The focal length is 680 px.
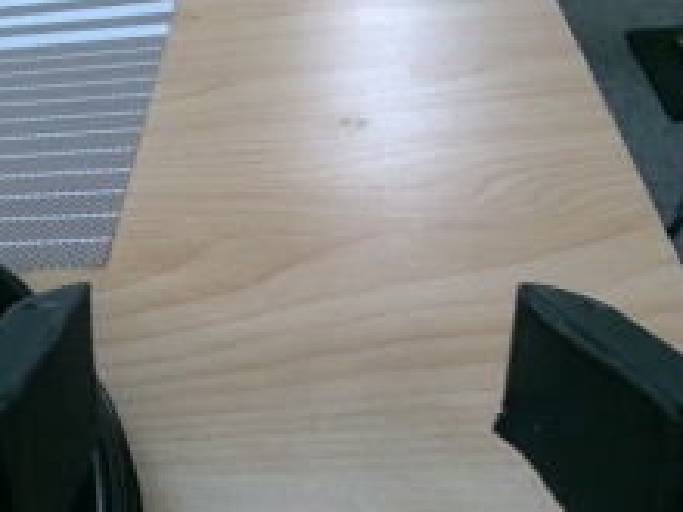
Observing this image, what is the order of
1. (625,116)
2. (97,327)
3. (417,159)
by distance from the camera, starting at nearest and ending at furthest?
(97,327)
(417,159)
(625,116)

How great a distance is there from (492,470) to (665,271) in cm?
8.8

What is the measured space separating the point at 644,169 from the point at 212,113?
3.707 ft

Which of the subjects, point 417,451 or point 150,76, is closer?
point 417,451

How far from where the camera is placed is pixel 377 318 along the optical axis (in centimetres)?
20.6

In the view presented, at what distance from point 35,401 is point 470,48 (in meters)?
0.267

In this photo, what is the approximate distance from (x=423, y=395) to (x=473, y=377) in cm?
1.5

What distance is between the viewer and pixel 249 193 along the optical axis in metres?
0.245

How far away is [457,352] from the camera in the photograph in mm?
197

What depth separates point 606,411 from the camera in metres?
0.082

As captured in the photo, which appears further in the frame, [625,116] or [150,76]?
[625,116]

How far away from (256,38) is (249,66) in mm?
23

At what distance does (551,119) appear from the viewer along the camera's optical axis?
0.879ft

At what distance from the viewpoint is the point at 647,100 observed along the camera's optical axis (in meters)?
1.377

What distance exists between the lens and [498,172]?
0.249 metres

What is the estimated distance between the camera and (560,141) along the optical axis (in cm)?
25.9

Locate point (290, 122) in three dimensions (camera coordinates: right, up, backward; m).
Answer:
(-0.021, 0.053, -0.272)

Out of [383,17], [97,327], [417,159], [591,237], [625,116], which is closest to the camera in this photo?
[97,327]

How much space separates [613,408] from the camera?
8.1cm

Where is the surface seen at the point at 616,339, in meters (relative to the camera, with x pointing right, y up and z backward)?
(0.033, -0.010, -0.087)

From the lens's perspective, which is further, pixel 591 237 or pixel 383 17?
pixel 383 17

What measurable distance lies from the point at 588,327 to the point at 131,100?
0.244m

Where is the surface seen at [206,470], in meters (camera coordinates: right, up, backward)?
(-0.036, -0.057, -0.173)
